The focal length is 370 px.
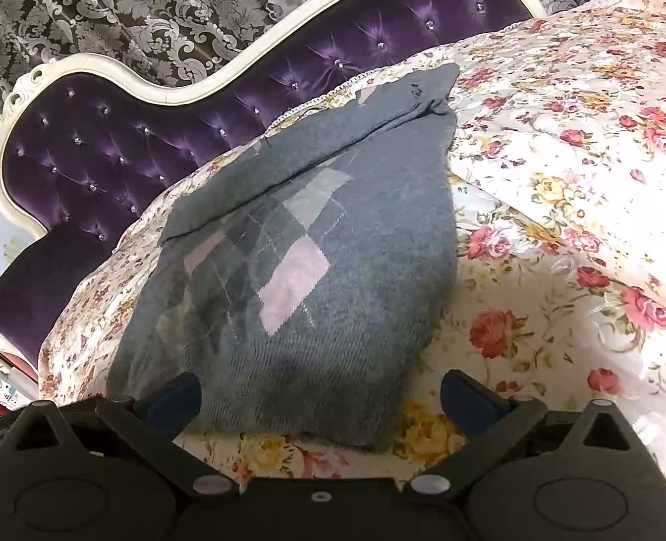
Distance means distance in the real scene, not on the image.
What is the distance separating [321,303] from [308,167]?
0.696 ft

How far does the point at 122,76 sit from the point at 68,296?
51.0cm

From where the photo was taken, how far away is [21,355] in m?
0.559

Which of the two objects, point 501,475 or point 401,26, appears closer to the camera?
point 501,475

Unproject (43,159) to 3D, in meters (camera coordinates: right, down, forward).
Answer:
(-0.685, -0.278, 0.654)

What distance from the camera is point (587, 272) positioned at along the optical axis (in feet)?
0.411

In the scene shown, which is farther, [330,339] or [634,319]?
[330,339]

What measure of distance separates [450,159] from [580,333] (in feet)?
0.595

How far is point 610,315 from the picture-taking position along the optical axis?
108 millimetres

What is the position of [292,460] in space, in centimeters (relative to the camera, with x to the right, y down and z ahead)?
(-1.7, 8.3, 14.6)

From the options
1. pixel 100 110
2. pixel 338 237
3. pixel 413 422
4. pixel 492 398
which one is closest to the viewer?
pixel 492 398

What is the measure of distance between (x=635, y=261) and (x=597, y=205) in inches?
1.71

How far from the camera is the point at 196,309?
0.278 metres

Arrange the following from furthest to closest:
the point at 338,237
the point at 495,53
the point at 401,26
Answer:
the point at 401,26
the point at 495,53
the point at 338,237

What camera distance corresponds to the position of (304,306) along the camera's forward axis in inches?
8.27

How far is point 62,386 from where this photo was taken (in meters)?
0.434

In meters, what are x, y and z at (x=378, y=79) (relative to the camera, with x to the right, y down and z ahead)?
(0.069, -0.289, 0.503)

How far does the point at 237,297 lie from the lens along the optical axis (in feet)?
0.849

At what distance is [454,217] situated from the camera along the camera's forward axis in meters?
0.191

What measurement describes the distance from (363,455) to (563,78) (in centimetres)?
36.0

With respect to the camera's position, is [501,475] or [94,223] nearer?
[501,475]

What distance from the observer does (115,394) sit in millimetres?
268

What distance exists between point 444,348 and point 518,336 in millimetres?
32
